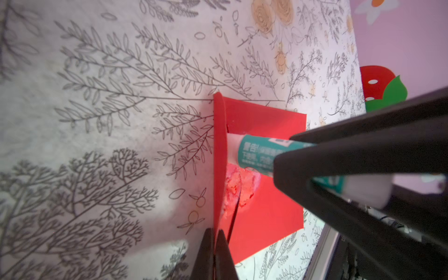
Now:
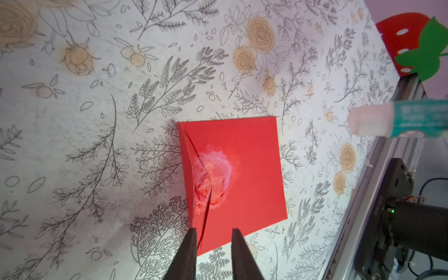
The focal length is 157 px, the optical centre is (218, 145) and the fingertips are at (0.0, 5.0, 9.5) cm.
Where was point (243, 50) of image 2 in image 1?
[263, 4]
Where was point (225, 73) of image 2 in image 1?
[240, 15]
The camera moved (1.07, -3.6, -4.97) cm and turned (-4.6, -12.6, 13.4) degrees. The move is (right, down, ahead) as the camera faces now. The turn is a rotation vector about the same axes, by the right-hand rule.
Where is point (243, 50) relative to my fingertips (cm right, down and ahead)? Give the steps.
In image 1: (263, 4)
Lens distortion: small
With the camera's turn undone = (263, 4) rotated by (4.6, 12.6, -13.4) degrees = (266, -45)
Disparity in y = -45 - 50 = -95 px
Pixels from centre = -45 - 145 = -190 px
Depth = (focal length * move down - pixels from centre * move ahead) / disparity = (157 * (-3.6) - (-190) * (-4.97)) / (-95) = (-565.2 - 944.3) / (-95) = -1509.5 / (-95) = 15.9 cm
Right of the camera ~ 2.5 cm
Down from the camera ~ -9.1 cm
Offset = (right, down, depth) - fingertips = (2.5, -9.1, 15.9) - (0.0, 5.0, 9.5) = (2.5, -14.1, 6.4) cm
Would the fingertips close on that exact spot? no
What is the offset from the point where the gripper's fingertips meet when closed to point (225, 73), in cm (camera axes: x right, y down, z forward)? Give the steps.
In image 1: (240, 15)
Lens distortion: small
With the camera's turn undone = (240, 15) rotated by (4.6, 12.6, -13.4) degrees = (243, -19)
Disparity in y = -19 - 73 = -92 px
Pixels from centre = -19 - 145 = -164 px
Depth = (focal length * move down - pixels from centre * move ahead) / disparity = (157 * (-3.6) - (-164) * (-4.97)) / (-92) = (-565.2 - 815.08) / (-92) = -1380.28 / (-92) = 15.0 cm
Right of the camera ~ 0.7 cm
Down from the camera ~ -6.4 cm
Offset = (right, down, depth) - fingertips = (0.7, -6.4, 15.0) - (0.0, 5.0, 9.5) = (0.7, -11.4, 5.5) cm
Would the fingertips close on that exact spot? no
